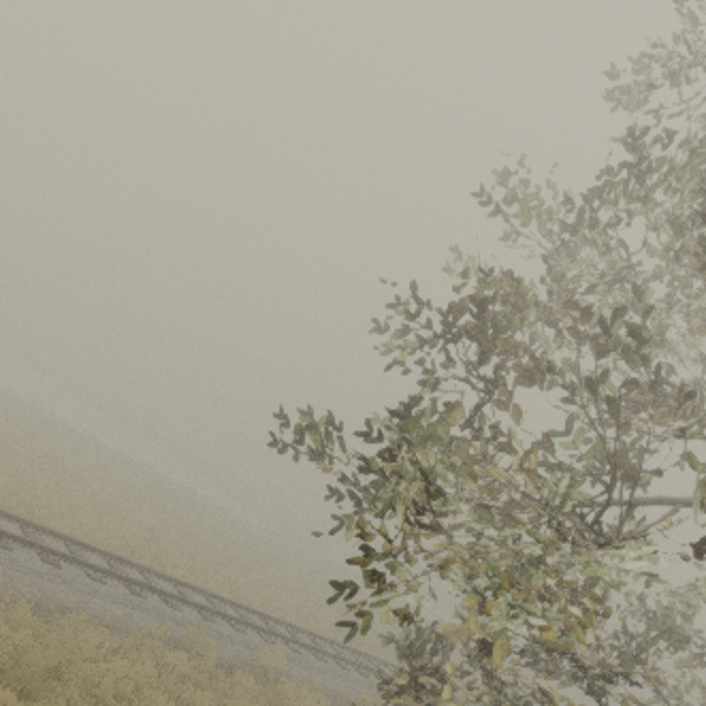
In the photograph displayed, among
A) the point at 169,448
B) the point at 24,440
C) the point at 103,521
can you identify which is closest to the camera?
the point at 103,521

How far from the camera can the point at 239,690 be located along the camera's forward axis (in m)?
14.9

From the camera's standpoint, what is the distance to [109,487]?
31763 millimetres

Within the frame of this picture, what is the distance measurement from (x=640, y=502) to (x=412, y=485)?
3.36m

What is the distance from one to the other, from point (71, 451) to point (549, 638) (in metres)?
33.7

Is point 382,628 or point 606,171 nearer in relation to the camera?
point 606,171

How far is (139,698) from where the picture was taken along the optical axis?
39.1 feet

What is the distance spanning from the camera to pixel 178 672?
1462cm

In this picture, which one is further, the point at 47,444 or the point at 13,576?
the point at 47,444

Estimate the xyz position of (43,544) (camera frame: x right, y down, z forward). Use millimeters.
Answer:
(-6530, 4283, 16222)

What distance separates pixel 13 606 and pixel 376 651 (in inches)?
760

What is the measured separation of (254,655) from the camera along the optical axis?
1824 centimetres

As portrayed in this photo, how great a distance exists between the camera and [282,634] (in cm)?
2020

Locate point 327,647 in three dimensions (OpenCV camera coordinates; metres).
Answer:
(-0.70, 10.02, 23.02)

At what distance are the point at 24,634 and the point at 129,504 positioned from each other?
18.2m

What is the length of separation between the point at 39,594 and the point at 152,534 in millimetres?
12233

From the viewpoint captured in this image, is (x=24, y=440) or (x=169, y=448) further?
(x=169, y=448)

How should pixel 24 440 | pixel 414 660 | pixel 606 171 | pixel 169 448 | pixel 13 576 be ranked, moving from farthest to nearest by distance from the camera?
pixel 169 448 > pixel 24 440 > pixel 13 576 > pixel 414 660 > pixel 606 171

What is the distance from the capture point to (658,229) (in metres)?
7.32

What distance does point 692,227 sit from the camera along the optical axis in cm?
662

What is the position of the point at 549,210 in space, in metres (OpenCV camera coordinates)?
(2.88, -2.04, 9.61)
